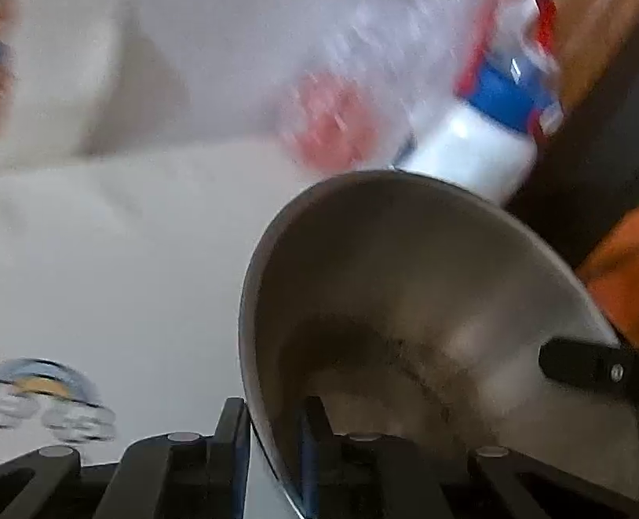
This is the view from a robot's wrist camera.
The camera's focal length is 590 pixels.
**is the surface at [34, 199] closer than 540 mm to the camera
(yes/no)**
Yes

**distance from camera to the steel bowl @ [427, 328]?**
226 mm

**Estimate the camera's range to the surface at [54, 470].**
82 mm

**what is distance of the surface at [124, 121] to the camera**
326 mm

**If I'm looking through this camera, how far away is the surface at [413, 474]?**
89 mm

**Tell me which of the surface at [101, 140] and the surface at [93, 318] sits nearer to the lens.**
The surface at [93, 318]

